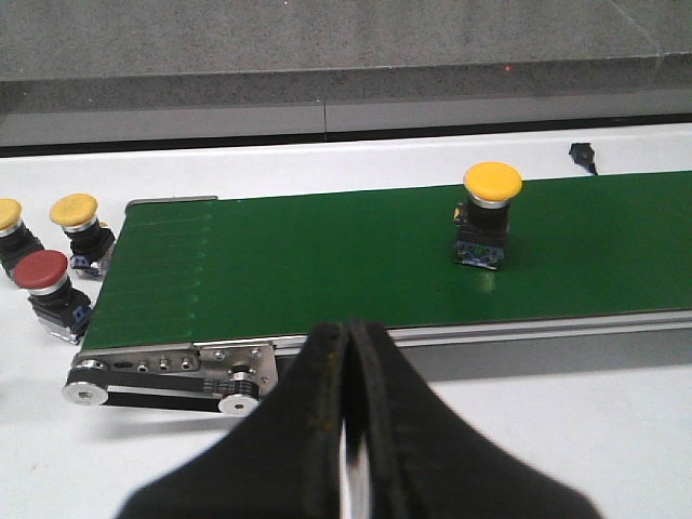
From where this photo was taken, how far away is the yellow button near x=491, y=181 in millimeters? Number only. 366
Quick one: is the yellow button near x=491, y=181 under 49 millimeters wide? yes
Give me the direct distance from the yellow button near x=491, y=181 to the red button near x=41, y=269. In millimeters, please. Number only. 334
